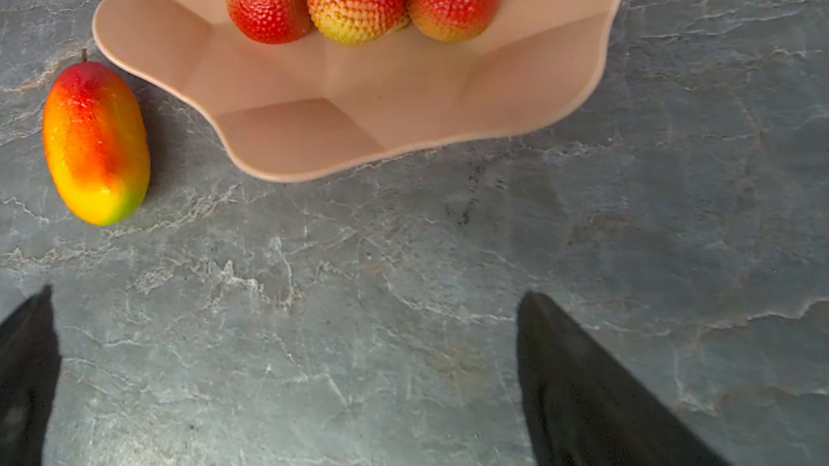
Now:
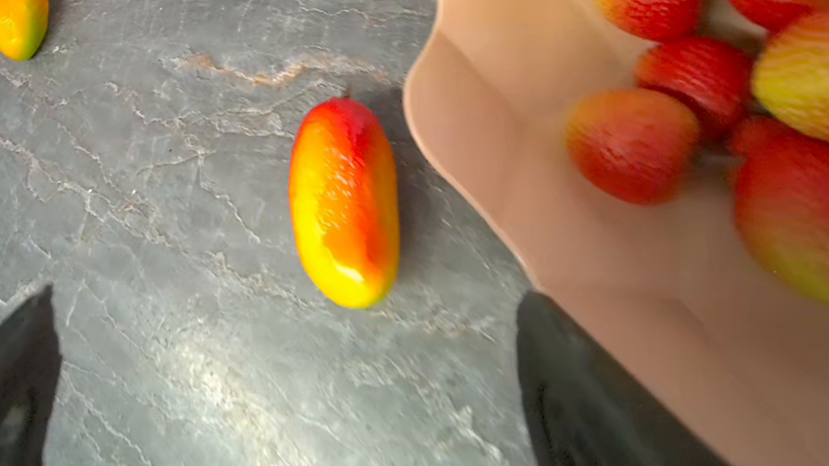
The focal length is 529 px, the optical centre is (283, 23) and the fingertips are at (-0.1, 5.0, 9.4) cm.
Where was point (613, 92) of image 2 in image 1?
out of view
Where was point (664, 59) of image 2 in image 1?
out of view
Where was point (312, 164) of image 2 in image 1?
[55, 121]
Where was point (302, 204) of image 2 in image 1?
[55, 157]
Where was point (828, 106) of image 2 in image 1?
out of view
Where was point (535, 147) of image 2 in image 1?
[219, 36]
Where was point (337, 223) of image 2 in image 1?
[80, 155]
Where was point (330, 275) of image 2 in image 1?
[84, 201]
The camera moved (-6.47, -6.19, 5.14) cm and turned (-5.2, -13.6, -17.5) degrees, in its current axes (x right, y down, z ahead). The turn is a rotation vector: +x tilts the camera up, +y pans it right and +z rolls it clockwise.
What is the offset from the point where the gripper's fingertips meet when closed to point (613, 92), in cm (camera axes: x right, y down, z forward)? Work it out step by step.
In image 1: out of view, so can't triangulate
Estimated depth ≈ 18.2 cm
Right of the camera = (x - centre x) · depth / focal length = (613 - 283) · 18.2 / 529 = 11.4 cm
Down from the camera = (y - centre y) · depth / focal length = (92 - 23) · 18.2 / 529 = 2.4 cm
Offset = (right, down, depth) - fingertips = (11.4, 2.4, 18.2) - (-0.1, 5.0, 9.4) = (11.5, -2.6, 8.8) cm
Between the fingers? no
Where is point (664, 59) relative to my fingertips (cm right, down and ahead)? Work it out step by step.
In image 1: out of view, so can't triangulate
Estimated depth ≈ 19.0 cm
Right of the camera = (x - centre x) · depth / focal length = (664 - 283) · 19.0 / 529 = 13.7 cm
Down from the camera = (y - centre y) · depth / focal length = (59 - 23) · 19.0 / 529 = 1.3 cm
Offset = (right, down, depth) - fingertips = (13.7, 1.3, 19.0) - (-0.1, 5.0, 9.4) = (13.8, -3.7, 9.6) cm
Between the fingers? no
